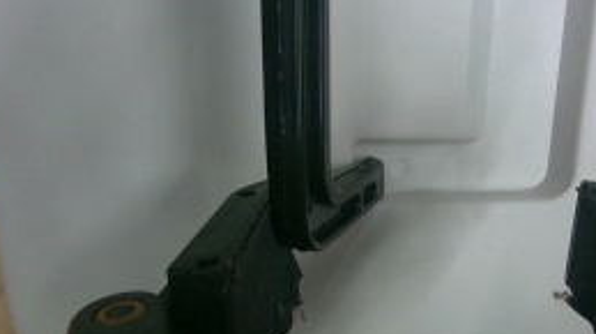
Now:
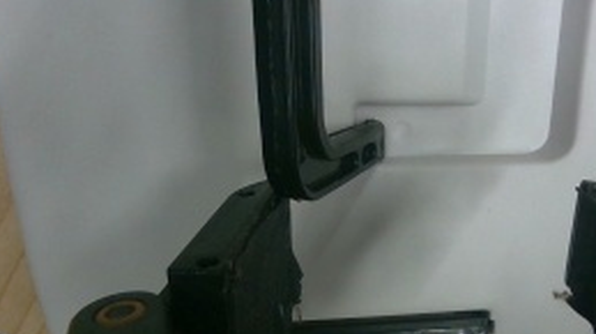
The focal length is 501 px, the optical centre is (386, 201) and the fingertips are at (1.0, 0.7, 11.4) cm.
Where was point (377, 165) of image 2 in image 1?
[377, 204]
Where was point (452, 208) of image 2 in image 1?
[451, 245]
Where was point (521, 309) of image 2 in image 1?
out of view
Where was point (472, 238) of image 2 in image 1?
[472, 276]
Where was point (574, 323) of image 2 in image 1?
out of view
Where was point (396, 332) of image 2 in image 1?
out of view
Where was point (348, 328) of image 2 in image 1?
out of view
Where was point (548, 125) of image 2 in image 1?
[547, 161]
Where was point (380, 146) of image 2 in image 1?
[380, 184]
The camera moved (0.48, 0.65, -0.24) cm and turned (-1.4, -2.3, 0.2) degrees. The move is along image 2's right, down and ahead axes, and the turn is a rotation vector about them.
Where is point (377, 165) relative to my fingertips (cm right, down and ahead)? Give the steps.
Same point in image 1: (377, 204)
Lens distortion: small
Without the rotation = (377, 204) rotated by (1.4, 2.3, -0.2) degrees = (397, 192)
Disparity in y = 192 − 165 = 27 px
Pixels from centre = 192 − 201 = -9 px
Depth = (focal length × move down − pixels from centre × move ahead) ÷ disparity = (501 × 0.65 − (-9) × (-0.24)) ÷ 27 = (325.65 − 2.16) ÷ 27 = 323.49 ÷ 27 = 12.0 cm
Right of the camera = (x − centre x) × depth ÷ focal length = (377 − 386) × 12.0 ÷ 501 = -0.2 cm
Down from the camera = (y − centre y) × depth ÷ focal length = (165 − 201) × 12.0 ÷ 501 = -0.9 cm
From the fingertips = (right, down, depth) − fingertips = (-0.2, -0.9, 12.0) − (1.0, 0.7, 11.4) = (-1.2, -1.6, 0.6) cm
Between the fingers? maybe
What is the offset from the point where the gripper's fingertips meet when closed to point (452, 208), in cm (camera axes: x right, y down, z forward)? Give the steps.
Same point in image 1: (451, 245)
Lens distortion: small
Without the rotation = (451, 245) rotated by (1.4, 2.3, -0.2) degrees = (472, 233)
Disparity in y = 233 − 208 = 25 px
Pixels from centre = 233 − 201 = 32 px
Depth = (focal length × move down − pixels from centre × move ahead) ÷ disparity = (501 × 0.65 − 32 × (-0.24)) ÷ 25 = (325.65 − (-7.68)) ÷ 25 = 333.33 ÷ 25 = 13.3 cm
Right of the camera = (x − centre x) × depth ÷ focal length = (452 − 386) × 13.3 ÷ 501 = 1.8 cm
Down from the camera = (y − centre y) × depth ÷ focal length = (208 − 201) × 13.3 ÷ 501 = 0.2 cm
From the fingertips = (right, down, depth) − fingertips = (1.8, 0.2, 13.3) − (1.0, 0.7, 11.4) = (0.8, -0.5, 1.9) cm
Between the fingers? no
